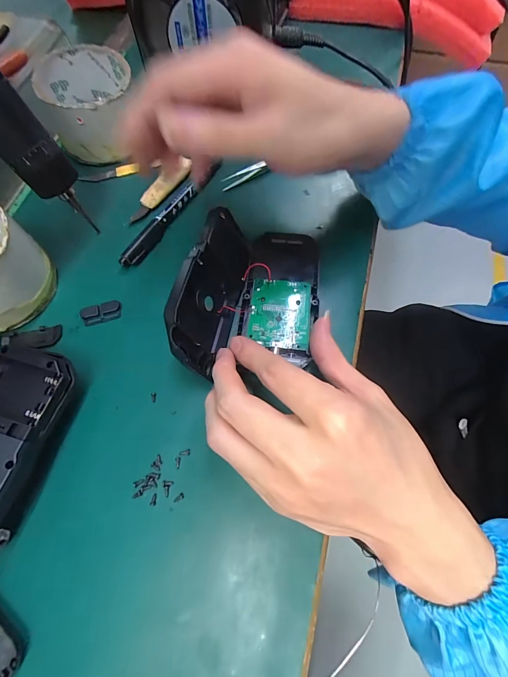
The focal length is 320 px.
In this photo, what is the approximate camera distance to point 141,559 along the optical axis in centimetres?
18.9

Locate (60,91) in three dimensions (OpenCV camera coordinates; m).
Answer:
(-0.178, -0.228, 0.299)

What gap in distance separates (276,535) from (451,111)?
280 mm

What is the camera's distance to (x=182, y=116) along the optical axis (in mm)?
175

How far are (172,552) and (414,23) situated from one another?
1.893 ft

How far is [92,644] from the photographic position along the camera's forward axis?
17.4 centimetres

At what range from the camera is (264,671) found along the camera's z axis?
16.9 cm

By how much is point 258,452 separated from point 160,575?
3.82 inches

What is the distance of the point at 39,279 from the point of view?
239 mm

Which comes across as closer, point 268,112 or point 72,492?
point 268,112

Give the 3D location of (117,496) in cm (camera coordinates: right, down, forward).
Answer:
(-8.5, 9.8, 20.2)

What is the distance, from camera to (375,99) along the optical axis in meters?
0.194

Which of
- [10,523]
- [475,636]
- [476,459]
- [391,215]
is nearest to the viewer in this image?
[475,636]

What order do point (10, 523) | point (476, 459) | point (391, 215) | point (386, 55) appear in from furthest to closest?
point (386, 55)
point (476, 459)
point (391, 215)
point (10, 523)

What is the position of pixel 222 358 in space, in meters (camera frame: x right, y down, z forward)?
(-0.020, 0.012, 0.203)

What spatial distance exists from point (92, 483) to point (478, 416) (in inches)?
14.33

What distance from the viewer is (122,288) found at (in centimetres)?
25.8

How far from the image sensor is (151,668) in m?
0.169

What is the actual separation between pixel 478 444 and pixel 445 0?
499 millimetres

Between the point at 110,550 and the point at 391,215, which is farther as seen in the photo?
the point at 391,215

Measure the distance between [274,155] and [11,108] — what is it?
16.3 centimetres

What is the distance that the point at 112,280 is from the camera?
0.859ft
